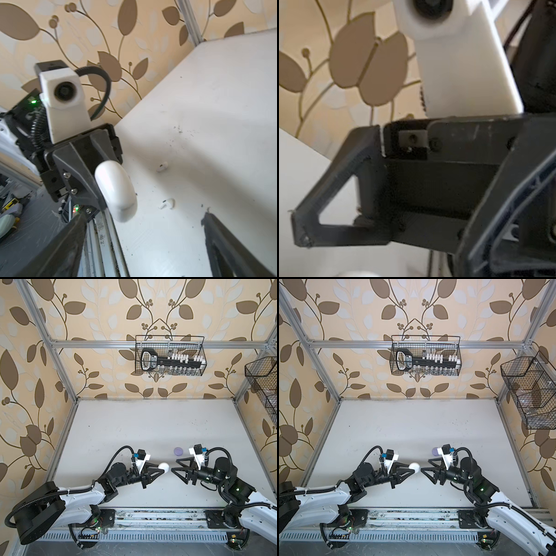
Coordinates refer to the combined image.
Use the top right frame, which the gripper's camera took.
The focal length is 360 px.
(1) How far would I have to move to get from the surface at (364, 221) to the surface at (455, 147) in a straight line?
(a) 2.5 inches
(b) 1.1 inches
(c) 1.7 inches
(d) 3.8 inches
Solution: a
(2) Distance of the surface at (524, 183) from camera < 3 inches?
(a) No
(b) Yes
Solution: a
(3) Looking at this photo, what's the depth of the surface at (472, 10)?
(a) 2.4 inches
(b) 6.5 inches
(c) 4.0 inches
Solution: b
(4) From where this photo was taken, how far away is the surface at (455, 147)?
(a) 7.5 inches
(b) 4.4 inches
Solution: a
(5) Which of these two is further from the camera: the surface at (409, 8), the surface at (386, 225)?
(a) the surface at (409, 8)
(b) the surface at (386, 225)
Solution: b
(6) What's the distance from my viewpoint to the surface at (364, 221)?
(a) 4.7 inches
(b) 7.9 inches
Solution: b
(7) If I'm looking through this camera, how far away is the surface at (518, 111)?
(a) 3.7 inches
(b) 7.8 inches
Solution: b
